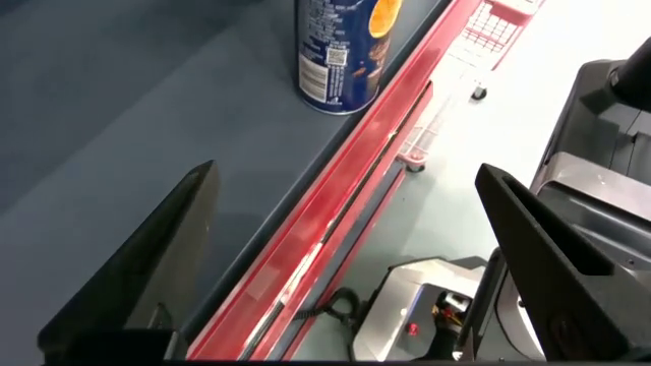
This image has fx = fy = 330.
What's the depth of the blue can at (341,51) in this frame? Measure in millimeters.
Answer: ~206 mm
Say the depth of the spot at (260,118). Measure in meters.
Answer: ~0.251 m
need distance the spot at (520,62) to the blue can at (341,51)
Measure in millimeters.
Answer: ~1772 mm
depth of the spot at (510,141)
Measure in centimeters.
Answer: ~141.8 cm
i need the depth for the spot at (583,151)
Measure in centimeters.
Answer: ~42.9 cm
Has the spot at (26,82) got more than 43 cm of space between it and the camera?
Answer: nope
